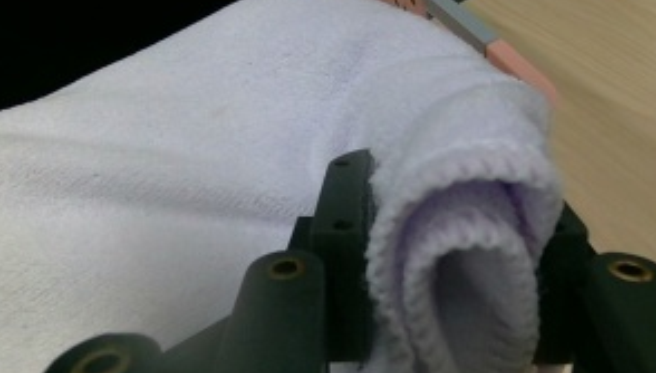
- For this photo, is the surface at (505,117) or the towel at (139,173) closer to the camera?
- From the camera's viewpoint, the closer of the surface at (505,117) and the towel at (139,173) is the surface at (505,117).
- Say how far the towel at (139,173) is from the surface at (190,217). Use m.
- Between the towel at (139,173) and the surface at (190,217), the distance is 0.021 m.
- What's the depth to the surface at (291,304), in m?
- The surface at (291,304) has a depth from the camera of 0.064 m.
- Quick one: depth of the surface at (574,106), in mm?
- The distance between the lens and the surface at (574,106) is 326 mm.
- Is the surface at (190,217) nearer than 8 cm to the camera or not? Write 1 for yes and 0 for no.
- 0
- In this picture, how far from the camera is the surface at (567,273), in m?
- Relative to the camera, the surface at (567,273) sits at a depth of 0.073 m.
